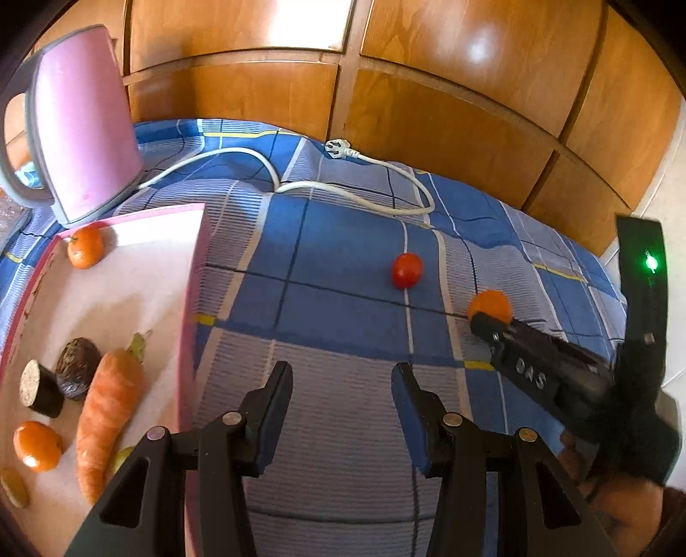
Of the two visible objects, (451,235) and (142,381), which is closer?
(142,381)

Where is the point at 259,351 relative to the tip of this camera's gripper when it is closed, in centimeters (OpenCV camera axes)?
(-5.0, -0.2, 2.4)

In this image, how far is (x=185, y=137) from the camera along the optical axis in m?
0.302

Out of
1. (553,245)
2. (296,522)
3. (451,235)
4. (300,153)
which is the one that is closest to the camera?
(296,522)

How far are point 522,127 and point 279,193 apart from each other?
0.397m

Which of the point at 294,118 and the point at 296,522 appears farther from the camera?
the point at 294,118

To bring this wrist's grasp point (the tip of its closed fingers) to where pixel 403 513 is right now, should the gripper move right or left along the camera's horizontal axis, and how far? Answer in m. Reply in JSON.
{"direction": "right", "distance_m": 0.035}

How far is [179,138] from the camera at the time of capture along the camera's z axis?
300 millimetres

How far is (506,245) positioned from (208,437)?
1.082 ft

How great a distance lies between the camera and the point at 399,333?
184 millimetres

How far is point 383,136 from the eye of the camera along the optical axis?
337mm

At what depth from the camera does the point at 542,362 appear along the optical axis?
8.7 cm

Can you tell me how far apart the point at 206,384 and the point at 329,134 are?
368 mm

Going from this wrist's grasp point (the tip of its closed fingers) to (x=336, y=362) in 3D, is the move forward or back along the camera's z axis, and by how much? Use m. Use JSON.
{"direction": "forward", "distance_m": 0.030}

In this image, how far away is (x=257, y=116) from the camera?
1.015 feet

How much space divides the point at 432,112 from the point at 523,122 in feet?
0.531

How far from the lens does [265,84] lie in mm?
270

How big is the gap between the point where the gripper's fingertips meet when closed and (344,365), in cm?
3.1

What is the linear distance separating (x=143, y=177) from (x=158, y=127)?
0.394 feet

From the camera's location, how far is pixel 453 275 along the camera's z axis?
0.753 feet

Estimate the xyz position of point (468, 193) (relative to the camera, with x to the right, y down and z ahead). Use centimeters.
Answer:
(19.1, -15.7, 33.8)

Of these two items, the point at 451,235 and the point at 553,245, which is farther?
the point at 553,245

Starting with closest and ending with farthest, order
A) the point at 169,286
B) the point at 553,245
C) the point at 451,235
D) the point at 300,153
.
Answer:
1. the point at 169,286
2. the point at 451,235
3. the point at 300,153
4. the point at 553,245

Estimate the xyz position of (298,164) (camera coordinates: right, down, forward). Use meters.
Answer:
(-0.052, -0.162, 0.287)

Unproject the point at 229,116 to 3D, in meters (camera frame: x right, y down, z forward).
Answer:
(-0.170, -0.277, 0.303)

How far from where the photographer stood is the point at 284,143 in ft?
1.012

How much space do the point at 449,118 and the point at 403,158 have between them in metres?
0.101
